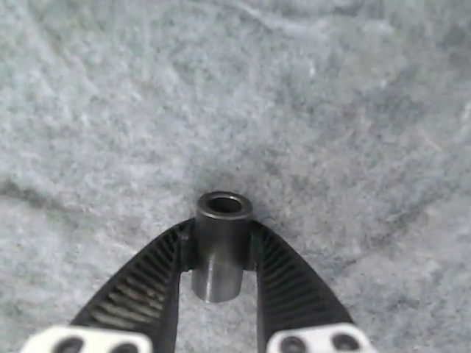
the black sleeve at (221, 254) real width - 0.019 m
the black sleeve at (221, 254) long side - 0.038 m
